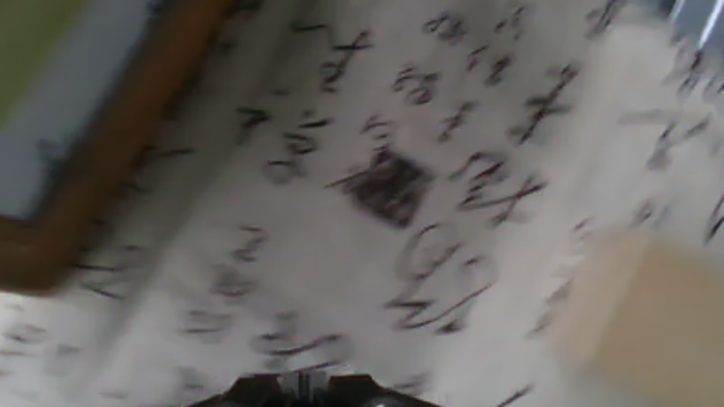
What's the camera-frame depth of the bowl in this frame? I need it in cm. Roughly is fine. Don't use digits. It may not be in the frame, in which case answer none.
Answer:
none
